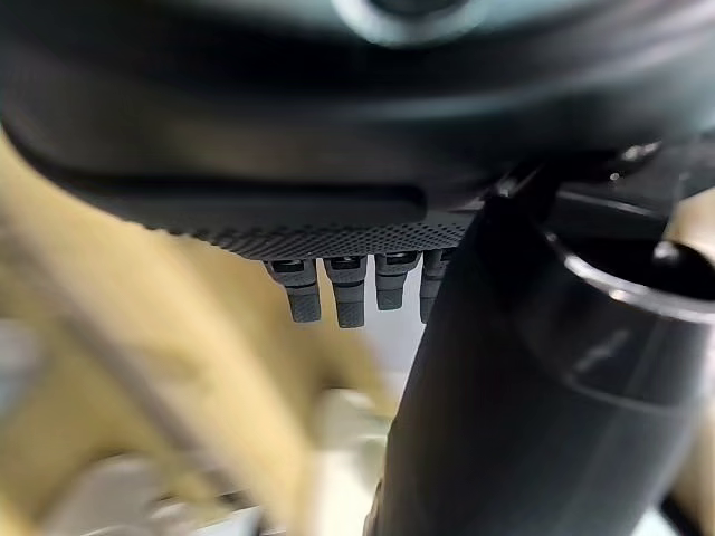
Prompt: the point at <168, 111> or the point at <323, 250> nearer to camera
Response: the point at <168, 111>

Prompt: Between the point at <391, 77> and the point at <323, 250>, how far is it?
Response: 2.1 in

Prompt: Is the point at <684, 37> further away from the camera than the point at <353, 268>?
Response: no

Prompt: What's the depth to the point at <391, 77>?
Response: 1.7 in

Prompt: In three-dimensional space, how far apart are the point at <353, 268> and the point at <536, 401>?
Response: 3.7 in

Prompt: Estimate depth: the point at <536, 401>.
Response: 1.9 in

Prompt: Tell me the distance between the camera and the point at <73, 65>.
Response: 1.6 in

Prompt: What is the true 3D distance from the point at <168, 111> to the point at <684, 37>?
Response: 2.6 in

